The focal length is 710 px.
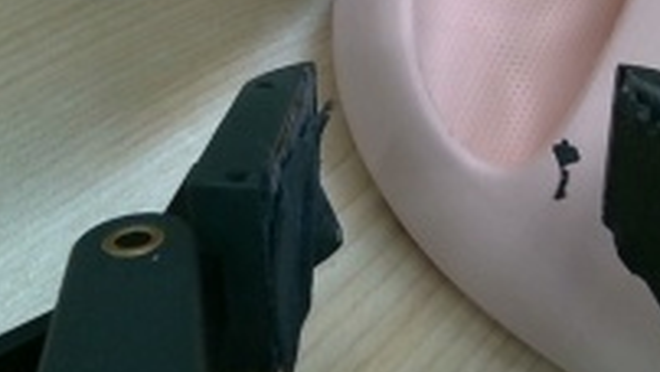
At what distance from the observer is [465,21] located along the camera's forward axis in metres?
0.17

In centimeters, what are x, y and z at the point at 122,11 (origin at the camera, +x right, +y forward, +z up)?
(-5.1, 17.7, 4.3)

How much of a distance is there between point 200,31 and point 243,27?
1.1cm

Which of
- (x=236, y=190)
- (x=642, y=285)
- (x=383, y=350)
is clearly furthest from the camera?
(x=383, y=350)

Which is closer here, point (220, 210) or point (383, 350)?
point (220, 210)

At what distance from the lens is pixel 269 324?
81mm

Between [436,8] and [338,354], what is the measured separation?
83 mm

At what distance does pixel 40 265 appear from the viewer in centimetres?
15.6

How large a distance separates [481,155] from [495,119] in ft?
0.03

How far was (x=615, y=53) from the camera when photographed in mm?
137

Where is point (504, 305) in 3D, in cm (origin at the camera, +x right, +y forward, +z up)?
(3.9, 15.8, -2.6)

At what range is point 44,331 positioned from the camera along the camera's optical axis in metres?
0.07

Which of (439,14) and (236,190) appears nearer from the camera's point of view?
(236,190)

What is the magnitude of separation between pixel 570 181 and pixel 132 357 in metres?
0.10

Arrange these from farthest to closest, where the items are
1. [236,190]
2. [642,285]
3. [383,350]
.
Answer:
[383,350] > [642,285] > [236,190]

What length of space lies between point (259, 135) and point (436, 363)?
3.92 inches

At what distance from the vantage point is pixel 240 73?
178 millimetres

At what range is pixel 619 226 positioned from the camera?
9.8cm

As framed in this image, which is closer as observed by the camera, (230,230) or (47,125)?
(230,230)

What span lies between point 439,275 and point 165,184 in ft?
0.22

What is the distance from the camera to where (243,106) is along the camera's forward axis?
0.302ft

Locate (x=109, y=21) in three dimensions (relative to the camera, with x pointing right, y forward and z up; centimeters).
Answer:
(-5.3, 17.5, 4.1)

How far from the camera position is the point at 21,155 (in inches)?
6.37
